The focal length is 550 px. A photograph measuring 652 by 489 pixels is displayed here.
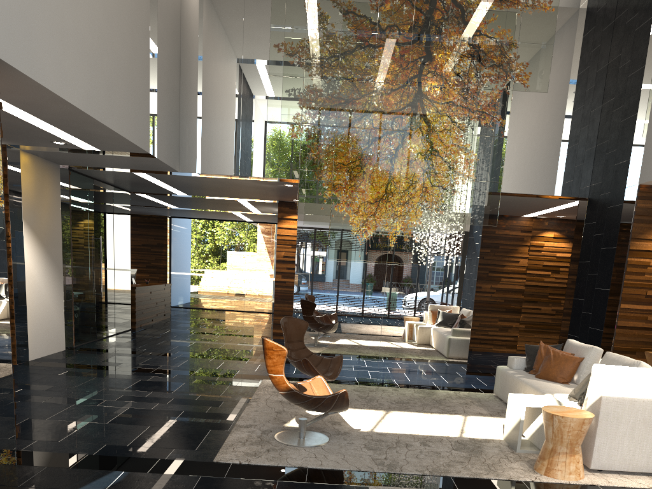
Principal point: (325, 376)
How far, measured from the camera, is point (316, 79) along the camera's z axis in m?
7.09

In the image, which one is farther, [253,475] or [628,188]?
[628,188]

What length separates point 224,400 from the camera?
6201mm

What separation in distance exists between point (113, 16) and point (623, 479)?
254 inches

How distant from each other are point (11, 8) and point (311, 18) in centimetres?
419

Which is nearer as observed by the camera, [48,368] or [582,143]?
[48,368]

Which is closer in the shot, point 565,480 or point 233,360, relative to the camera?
point 565,480

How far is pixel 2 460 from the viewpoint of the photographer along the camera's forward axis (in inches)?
159

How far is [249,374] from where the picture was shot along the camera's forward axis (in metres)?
7.71

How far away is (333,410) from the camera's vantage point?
4.81 m

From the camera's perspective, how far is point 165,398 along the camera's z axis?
6121 mm

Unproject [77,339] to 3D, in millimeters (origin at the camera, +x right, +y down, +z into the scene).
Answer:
(-4137, -611, 9135)

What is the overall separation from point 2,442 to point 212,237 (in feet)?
46.3

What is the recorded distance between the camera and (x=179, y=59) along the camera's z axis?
309 inches

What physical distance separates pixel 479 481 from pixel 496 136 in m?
5.08

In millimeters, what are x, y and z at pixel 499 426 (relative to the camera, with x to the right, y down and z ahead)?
(1831, 526, 5793)

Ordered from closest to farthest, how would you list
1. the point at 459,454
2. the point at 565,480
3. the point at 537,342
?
the point at 565,480 < the point at 459,454 < the point at 537,342

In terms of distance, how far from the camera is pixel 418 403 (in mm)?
6584

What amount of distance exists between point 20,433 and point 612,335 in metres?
6.99

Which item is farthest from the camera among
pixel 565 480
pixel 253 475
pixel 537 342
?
pixel 537 342

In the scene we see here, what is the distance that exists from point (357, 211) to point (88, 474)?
5.04 meters

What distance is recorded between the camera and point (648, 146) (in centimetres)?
672

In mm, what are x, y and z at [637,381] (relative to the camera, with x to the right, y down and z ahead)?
(2603, 44, 4595)
